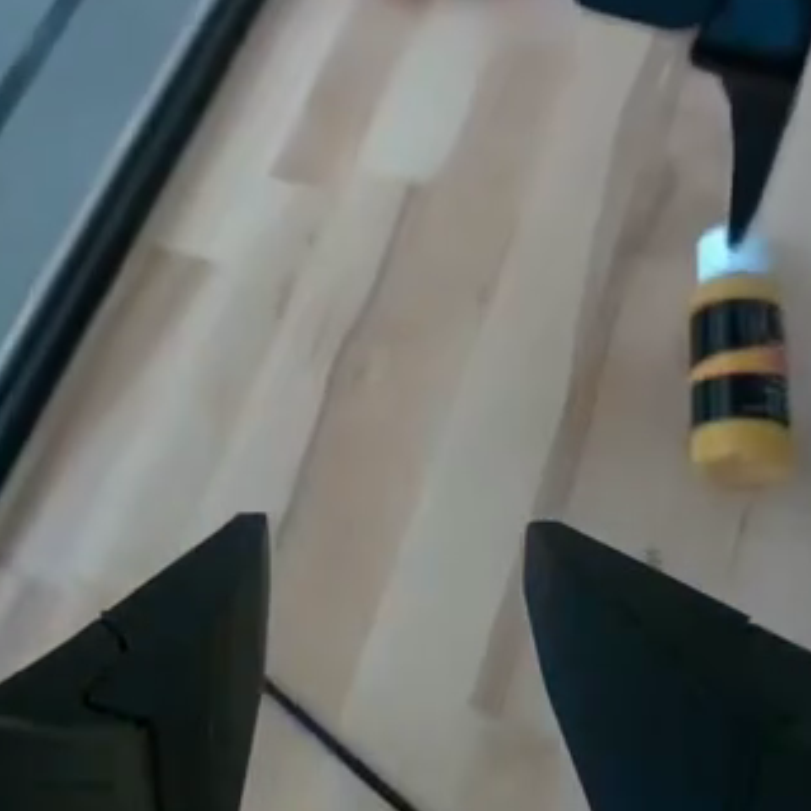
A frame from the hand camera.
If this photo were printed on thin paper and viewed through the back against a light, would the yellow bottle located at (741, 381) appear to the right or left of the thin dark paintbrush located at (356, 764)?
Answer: Left
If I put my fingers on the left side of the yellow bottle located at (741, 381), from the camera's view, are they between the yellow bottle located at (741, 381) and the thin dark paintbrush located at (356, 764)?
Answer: Yes
